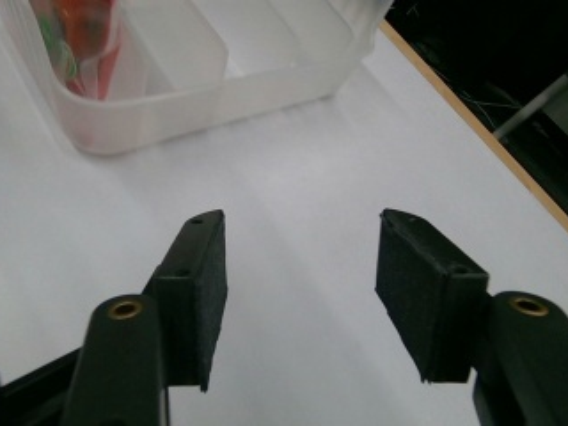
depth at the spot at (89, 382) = 0.050 meters.
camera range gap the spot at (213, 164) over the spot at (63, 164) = 0.037 meters.
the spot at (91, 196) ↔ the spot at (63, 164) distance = 0.025 meters.
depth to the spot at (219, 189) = 0.237 meters.
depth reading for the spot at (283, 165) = 0.266 meters.
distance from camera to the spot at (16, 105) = 0.214 meters.
